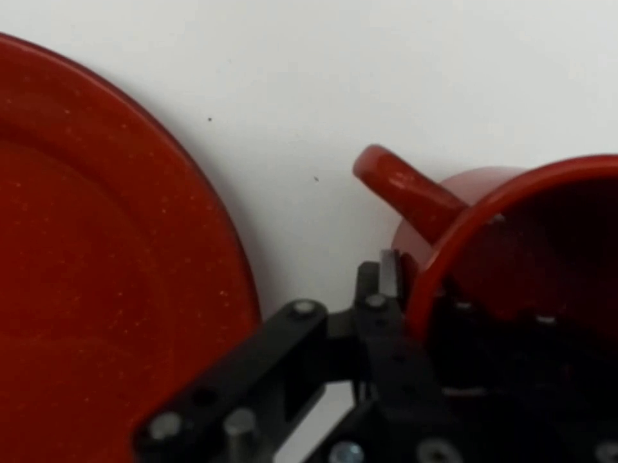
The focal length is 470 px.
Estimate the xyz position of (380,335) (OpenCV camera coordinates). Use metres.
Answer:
(0.017, 0.025, 0.111)

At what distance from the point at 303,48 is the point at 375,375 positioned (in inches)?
5.81

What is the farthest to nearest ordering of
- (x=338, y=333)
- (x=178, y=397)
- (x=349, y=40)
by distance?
(x=349, y=40)
(x=338, y=333)
(x=178, y=397)

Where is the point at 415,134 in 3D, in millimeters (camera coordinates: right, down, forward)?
(45, -42, 201)

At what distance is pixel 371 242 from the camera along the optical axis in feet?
0.687

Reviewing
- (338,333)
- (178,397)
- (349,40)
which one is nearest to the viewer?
(178,397)

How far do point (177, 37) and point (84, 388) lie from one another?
0.539 feet

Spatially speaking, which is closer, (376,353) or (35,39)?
(376,353)

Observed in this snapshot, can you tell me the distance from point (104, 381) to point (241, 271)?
3.60 inches

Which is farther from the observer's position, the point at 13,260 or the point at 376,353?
the point at 13,260

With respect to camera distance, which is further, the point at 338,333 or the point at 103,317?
the point at 103,317

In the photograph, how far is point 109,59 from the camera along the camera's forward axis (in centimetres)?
20.0

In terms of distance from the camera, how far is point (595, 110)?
7.81 inches

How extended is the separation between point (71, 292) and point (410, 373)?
0.175 m

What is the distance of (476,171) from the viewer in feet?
0.634

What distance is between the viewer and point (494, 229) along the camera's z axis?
196 millimetres

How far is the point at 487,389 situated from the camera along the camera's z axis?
4.02 inches

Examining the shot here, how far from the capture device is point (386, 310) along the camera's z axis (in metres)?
0.126

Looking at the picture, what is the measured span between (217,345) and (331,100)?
0.377 ft

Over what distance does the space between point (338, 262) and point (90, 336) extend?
119 millimetres

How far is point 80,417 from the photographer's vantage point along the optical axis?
0.733 feet

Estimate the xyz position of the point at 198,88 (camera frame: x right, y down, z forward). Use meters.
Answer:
(-0.047, -0.061, 0.200)

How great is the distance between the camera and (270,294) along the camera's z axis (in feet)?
0.703
